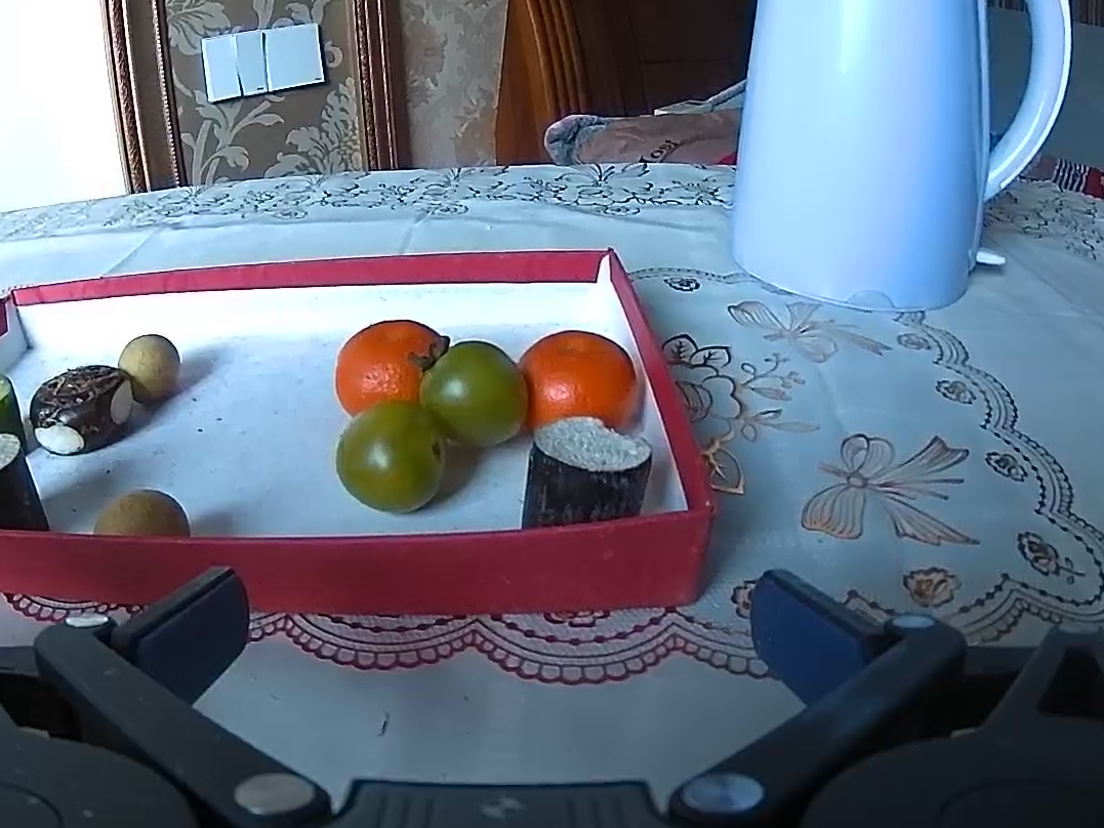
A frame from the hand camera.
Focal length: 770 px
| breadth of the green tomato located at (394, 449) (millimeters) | 34 |
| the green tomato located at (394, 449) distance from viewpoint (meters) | 0.22 |
